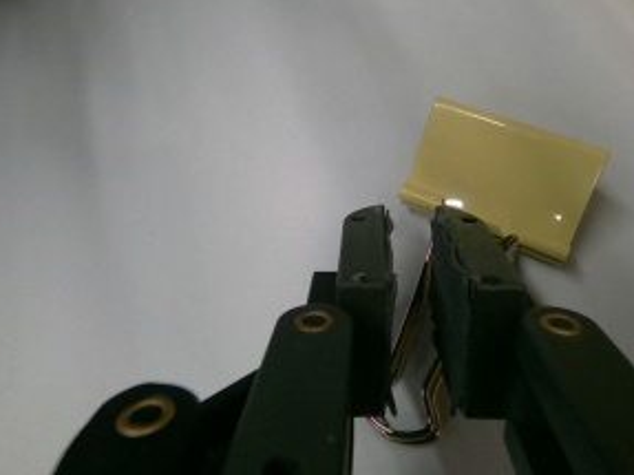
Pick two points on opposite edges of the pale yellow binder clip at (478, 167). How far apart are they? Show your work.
Physical size ≈ 3.4 cm
Endpoints: (420, 145), (583, 208)
Size in pixels = √((583 − 420)² + (208 − 145)²) = 175 px
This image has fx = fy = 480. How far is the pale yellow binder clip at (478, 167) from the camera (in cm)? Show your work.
Depth = focal length × physical size / size in pixels = 480 × 3.4 / 175 = 9.3 cm
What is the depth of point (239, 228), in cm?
13.2
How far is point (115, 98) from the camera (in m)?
0.158
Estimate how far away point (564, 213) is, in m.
0.093
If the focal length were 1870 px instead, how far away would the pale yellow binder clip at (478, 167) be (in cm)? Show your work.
Depth = focal length × physical size / size in pixels = 1870 × 3.4 / 175 = 36.3 cm
